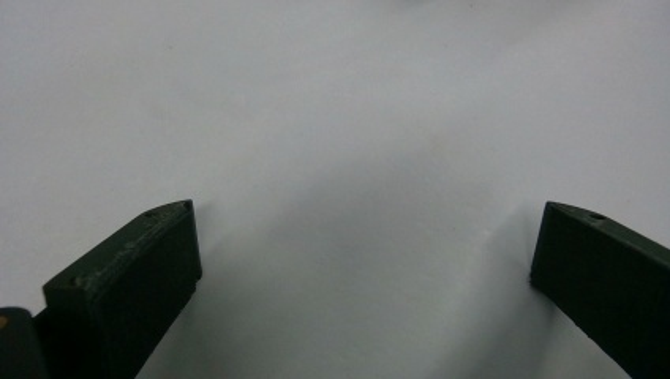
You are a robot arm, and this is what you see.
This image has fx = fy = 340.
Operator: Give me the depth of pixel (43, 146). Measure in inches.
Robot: It's about 4.8 in away.
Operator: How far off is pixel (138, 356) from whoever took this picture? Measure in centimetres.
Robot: 6.5 cm, roughly.
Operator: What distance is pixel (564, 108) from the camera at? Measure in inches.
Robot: I'd say 5.0 in.
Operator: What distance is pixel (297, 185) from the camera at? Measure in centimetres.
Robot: The depth is 11.4 cm.
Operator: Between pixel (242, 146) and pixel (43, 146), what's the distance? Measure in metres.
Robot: Straight line: 0.071 m.
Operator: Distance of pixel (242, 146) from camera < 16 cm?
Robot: yes
